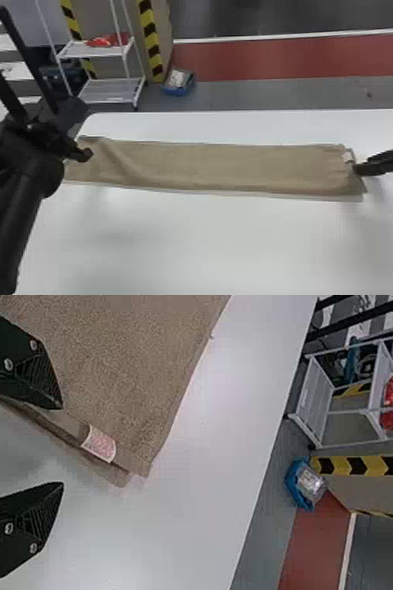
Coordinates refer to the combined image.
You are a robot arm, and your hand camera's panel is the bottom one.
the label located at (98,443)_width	19 mm
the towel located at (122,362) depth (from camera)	246 mm
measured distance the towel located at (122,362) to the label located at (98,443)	82 mm
